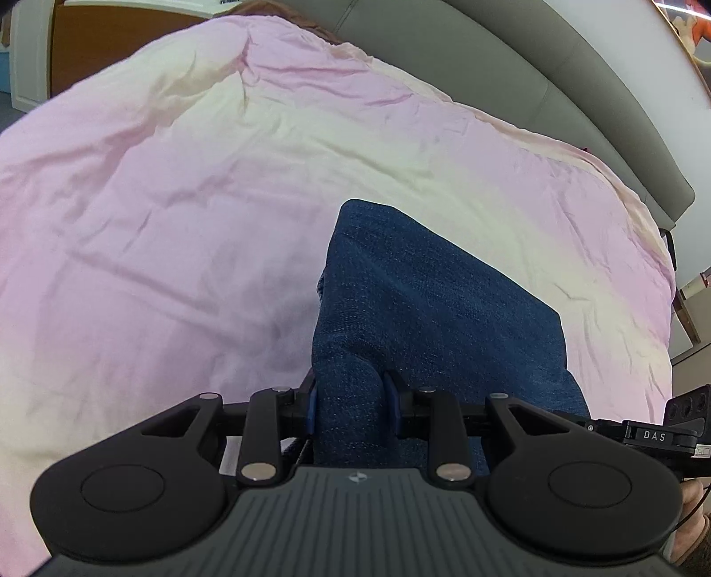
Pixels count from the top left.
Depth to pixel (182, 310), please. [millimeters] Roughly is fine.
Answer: 217 millimeters
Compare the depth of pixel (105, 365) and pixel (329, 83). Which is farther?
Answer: pixel (329, 83)
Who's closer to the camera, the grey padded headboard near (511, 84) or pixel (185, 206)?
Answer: pixel (185, 206)
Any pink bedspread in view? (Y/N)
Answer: Y
